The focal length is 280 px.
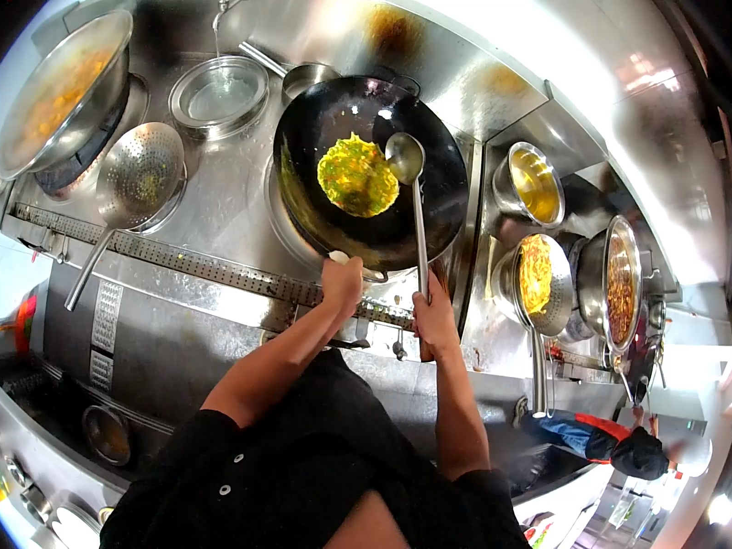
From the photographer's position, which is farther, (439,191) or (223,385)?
(439,191)

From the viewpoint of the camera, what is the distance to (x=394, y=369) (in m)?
1.573

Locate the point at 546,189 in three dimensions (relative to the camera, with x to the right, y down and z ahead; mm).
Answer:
(635, -310, 814)

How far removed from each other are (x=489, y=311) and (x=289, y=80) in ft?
3.092

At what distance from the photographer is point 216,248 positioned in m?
0.666

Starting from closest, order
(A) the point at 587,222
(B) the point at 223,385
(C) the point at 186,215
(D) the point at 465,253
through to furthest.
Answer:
(B) the point at 223,385 → (C) the point at 186,215 → (D) the point at 465,253 → (A) the point at 587,222

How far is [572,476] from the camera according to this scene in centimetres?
124.7

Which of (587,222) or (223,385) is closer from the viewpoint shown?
(223,385)

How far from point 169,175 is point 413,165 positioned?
651 mm

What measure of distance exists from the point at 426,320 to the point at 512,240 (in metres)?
0.588

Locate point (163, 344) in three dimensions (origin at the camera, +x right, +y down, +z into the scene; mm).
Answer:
(-1069, 349, 1171)

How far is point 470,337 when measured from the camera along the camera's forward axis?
0.789m

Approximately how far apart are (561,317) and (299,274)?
2.597ft

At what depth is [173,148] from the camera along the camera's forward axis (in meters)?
0.572

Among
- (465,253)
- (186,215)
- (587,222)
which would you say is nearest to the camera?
(186,215)

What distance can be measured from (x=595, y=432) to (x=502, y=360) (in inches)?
54.57

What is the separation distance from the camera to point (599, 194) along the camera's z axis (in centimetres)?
95.1

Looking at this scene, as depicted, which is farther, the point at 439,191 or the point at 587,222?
the point at 587,222

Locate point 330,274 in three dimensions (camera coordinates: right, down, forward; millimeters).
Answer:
(-60, 1, 468)

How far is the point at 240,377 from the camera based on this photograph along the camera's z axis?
1.108 feet

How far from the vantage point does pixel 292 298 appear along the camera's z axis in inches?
27.71

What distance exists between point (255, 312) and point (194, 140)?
1.794 ft

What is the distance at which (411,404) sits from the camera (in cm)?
156.8
